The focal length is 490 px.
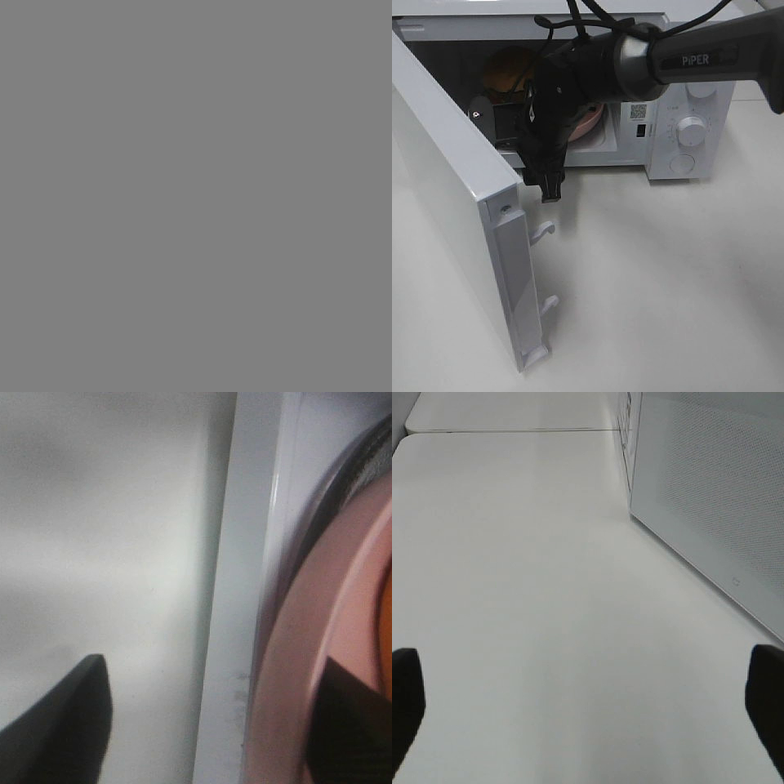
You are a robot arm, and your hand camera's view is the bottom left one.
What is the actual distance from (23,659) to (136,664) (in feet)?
0.13

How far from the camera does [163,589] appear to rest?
0.18m

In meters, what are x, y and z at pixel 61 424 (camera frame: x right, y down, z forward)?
(-0.041, -0.050, 0.151)

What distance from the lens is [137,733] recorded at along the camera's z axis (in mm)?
184

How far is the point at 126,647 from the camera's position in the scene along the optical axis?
17.5 centimetres

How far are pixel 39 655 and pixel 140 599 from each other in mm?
39

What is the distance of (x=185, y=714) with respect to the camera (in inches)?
7.63

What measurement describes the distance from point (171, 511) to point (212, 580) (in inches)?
1.25

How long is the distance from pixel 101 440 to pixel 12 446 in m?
0.03

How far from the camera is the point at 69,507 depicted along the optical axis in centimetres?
15.7

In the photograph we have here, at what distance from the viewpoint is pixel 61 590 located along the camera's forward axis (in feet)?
0.52

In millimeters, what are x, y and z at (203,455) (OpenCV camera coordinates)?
(3, -48, 178)

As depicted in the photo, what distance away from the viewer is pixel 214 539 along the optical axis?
0.612 ft

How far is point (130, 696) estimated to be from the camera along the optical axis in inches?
7.07

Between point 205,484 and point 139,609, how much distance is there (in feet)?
0.17

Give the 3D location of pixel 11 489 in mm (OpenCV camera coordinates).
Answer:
(-55, -29, 147)

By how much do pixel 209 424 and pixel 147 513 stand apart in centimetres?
4.0

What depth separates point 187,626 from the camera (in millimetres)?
187
